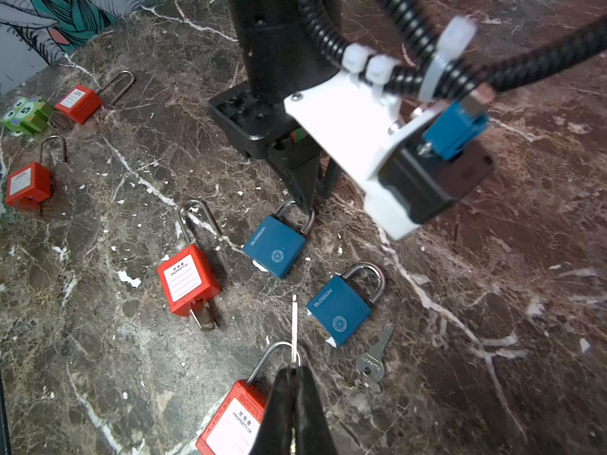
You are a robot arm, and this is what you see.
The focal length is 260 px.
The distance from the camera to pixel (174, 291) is 8 inches.
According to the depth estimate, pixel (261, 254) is 9 inches from the camera.
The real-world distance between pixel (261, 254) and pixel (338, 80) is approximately 5 inches.
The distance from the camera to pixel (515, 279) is 8 inches.
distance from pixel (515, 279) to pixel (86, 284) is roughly 15 inches
